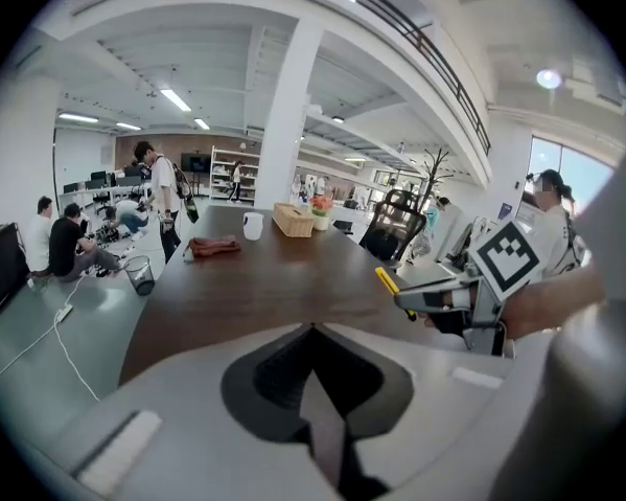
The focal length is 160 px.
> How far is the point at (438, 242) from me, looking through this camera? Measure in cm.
It's 390.6 cm away.
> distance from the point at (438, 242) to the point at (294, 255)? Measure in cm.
It's about 501.4 cm.
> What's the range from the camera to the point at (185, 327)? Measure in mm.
It's 221 mm away.
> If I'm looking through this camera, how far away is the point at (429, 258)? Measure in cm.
Roughly 399.1 cm from the viewpoint.
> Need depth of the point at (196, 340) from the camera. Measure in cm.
Around 21.0 cm.
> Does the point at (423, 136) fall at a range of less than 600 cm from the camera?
Yep.
